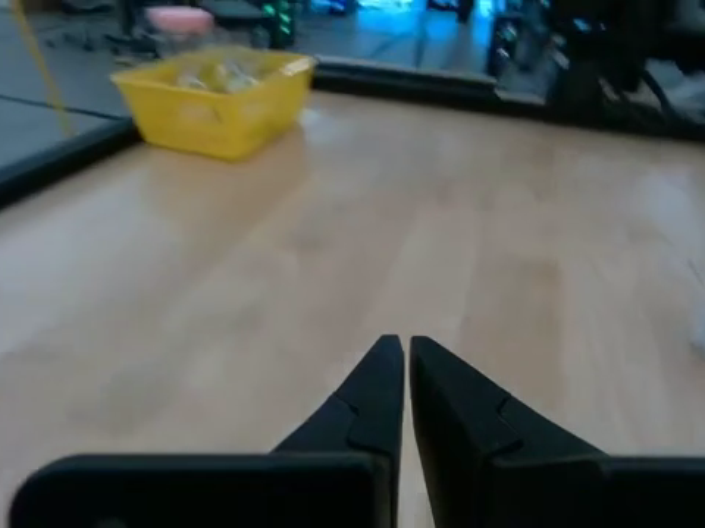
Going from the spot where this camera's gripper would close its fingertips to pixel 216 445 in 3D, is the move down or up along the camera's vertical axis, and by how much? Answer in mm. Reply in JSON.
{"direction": "down", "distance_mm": 47}

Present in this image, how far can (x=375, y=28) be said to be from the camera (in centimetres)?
459.0

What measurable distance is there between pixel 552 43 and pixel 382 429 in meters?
0.559

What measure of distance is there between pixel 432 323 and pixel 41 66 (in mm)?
4520

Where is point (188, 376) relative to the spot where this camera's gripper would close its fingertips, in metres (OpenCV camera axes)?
(-0.082, 0.028, 0.094)

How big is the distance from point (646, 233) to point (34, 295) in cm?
37.0

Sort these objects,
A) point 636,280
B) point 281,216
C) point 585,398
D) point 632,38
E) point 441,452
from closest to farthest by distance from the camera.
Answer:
point 441,452 → point 585,398 → point 636,280 → point 281,216 → point 632,38

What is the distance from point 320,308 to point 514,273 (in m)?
0.116

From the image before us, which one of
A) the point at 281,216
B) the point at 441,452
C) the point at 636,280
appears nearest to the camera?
the point at 441,452

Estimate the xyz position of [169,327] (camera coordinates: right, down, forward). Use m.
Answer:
(-0.087, 0.031, 0.227)

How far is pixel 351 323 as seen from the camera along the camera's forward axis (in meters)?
0.234

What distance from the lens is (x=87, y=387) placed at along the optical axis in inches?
7.70

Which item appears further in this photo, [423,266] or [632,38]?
[632,38]

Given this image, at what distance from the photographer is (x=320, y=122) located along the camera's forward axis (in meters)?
0.480

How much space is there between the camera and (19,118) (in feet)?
9.059

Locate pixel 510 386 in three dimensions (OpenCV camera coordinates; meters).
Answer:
(0.068, 0.053, 0.204)

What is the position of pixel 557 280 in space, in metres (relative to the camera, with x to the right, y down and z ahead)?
(0.117, 0.010, 0.270)

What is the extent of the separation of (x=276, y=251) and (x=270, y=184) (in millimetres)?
92

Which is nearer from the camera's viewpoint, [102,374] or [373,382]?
[373,382]

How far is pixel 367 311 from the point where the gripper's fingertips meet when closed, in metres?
0.133

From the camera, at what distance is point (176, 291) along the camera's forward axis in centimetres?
25.1

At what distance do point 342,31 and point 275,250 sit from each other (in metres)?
4.851

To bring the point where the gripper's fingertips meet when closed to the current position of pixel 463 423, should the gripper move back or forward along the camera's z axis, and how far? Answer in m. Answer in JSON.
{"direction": "back", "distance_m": 0.042}

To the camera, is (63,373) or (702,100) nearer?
(63,373)

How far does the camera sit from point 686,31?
27.94 inches

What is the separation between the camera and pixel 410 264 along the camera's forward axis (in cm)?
27.8

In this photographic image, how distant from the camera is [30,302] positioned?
0.239m
